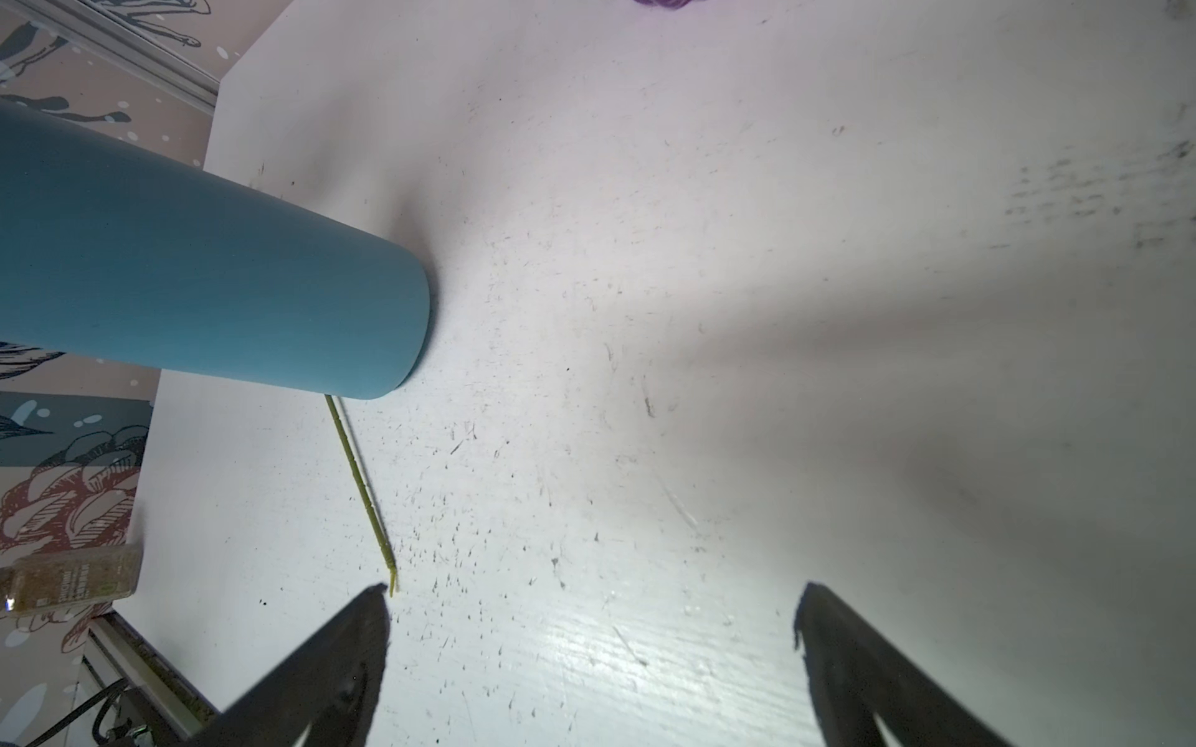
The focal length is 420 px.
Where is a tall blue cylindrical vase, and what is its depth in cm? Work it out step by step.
Pixel: (159, 266)
Edge pixels: (186, 370), (220, 178)
Size in pixels = sqrt((220 - 186)^2 + (370 - 178)^2) = 195 px
Actual size ≈ 8.4 cm
Depth = focal length * actual size / size in pixels = 420 * 8.4 / 195 = 18.1 cm
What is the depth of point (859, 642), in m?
0.07
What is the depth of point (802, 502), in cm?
14.5
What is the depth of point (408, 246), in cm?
29.9
